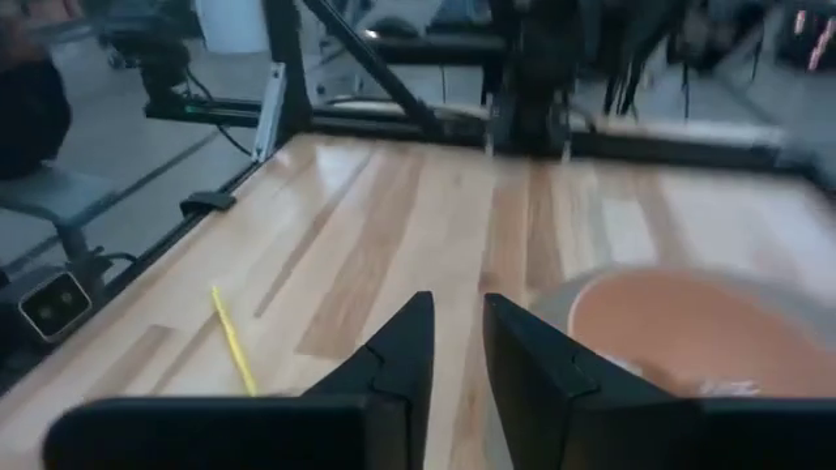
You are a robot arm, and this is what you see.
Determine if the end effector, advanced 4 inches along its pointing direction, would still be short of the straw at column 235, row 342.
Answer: Yes
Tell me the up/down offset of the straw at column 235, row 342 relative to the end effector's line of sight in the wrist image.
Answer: Down 5.5 inches
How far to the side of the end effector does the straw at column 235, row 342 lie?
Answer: Left 6.1 inches
